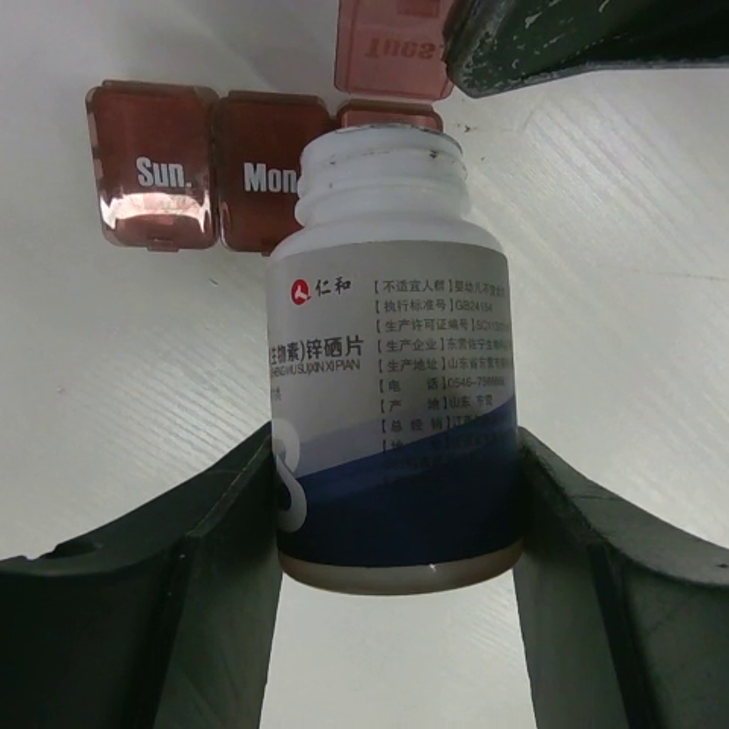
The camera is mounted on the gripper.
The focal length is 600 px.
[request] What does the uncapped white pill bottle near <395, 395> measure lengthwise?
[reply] ~8.4 cm
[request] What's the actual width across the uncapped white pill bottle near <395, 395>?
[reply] ~4.6 cm
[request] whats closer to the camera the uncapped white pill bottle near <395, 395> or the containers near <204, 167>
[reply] the uncapped white pill bottle
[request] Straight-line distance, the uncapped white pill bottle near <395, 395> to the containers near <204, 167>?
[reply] ~8.5 cm
